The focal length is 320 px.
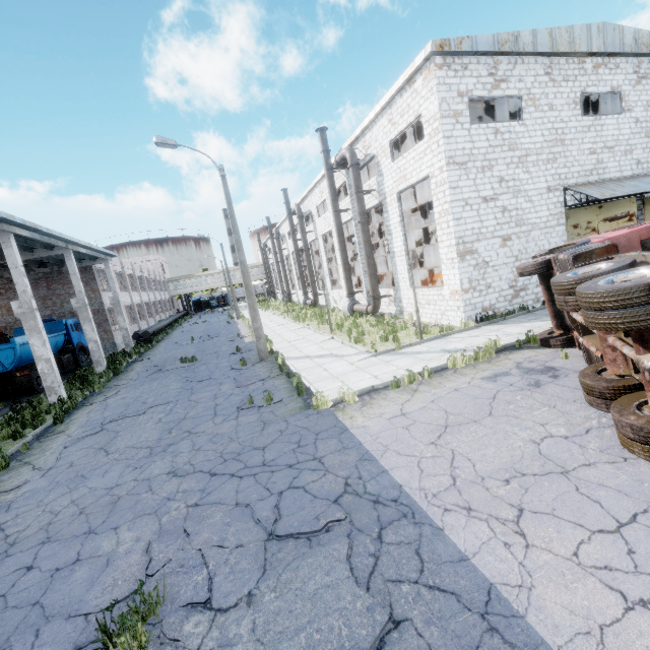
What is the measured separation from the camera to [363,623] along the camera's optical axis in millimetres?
3256

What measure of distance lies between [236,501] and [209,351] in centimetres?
1618

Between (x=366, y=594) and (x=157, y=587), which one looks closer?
(x=366, y=594)

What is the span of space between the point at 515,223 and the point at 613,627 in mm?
15201

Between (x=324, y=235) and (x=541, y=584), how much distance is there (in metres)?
28.6

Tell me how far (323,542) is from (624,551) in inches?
135

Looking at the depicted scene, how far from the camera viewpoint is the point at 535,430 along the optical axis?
19.8ft

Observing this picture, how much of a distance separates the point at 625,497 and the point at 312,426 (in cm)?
560

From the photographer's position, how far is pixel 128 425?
10398mm

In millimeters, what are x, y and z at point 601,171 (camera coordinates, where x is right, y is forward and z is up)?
(13705, 16094, 7619)

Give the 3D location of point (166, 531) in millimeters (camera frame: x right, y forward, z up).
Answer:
(-2562, 5238, -3331)

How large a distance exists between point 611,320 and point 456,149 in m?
11.6

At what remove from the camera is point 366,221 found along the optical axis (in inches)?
754

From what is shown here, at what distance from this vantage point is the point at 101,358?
20.7 metres

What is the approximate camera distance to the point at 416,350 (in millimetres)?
12414

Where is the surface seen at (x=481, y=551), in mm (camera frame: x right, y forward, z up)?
(1870, 3873, -2705)

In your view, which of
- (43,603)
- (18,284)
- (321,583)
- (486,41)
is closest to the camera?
(321,583)

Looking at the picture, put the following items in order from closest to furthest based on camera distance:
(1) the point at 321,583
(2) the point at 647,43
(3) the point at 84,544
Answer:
(1) the point at 321,583 < (3) the point at 84,544 < (2) the point at 647,43

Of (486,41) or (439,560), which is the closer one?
(439,560)

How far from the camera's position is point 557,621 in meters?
3.05

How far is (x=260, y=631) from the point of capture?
11.3 ft

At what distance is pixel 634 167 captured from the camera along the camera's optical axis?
16750mm

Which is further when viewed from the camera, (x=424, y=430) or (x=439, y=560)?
(x=424, y=430)
